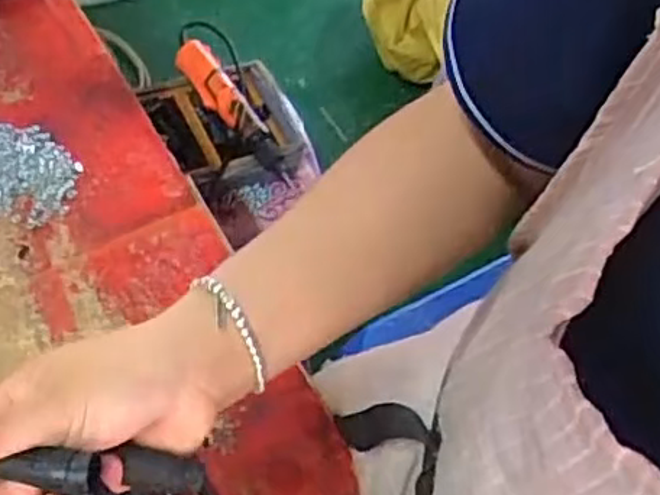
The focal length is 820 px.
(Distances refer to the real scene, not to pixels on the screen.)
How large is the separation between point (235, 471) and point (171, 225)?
0.733 feet

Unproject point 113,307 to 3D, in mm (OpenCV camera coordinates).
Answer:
(-177, 49, 646)

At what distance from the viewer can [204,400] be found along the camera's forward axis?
1.148ft

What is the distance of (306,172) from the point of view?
1168 mm

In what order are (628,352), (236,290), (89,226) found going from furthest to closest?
(89,226)
(236,290)
(628,352)

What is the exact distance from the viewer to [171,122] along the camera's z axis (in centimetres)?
111.6

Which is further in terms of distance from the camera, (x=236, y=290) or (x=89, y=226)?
(x=89, y=226)

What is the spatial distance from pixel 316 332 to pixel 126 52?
164.5 centimetres

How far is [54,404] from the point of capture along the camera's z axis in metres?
0.316

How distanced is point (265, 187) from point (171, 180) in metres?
0.430

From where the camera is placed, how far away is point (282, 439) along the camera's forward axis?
1.991 ft

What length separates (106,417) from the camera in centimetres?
32.4

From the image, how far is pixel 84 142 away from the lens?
2.386 feet

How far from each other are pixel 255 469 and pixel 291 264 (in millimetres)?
265

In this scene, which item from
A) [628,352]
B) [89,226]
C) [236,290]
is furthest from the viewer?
[89,226]

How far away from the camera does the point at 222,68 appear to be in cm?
115.7

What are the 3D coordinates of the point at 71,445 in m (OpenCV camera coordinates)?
(-0.106, 0.081, 0.321)

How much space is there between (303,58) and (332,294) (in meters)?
1.742

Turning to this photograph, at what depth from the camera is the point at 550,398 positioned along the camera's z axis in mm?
230

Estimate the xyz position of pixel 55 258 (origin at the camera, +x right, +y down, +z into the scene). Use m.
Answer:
(-0.229, 0.009, 0.652)

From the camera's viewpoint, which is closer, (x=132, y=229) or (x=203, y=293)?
(x=203, y=293)

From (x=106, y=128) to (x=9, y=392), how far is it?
1.466ft
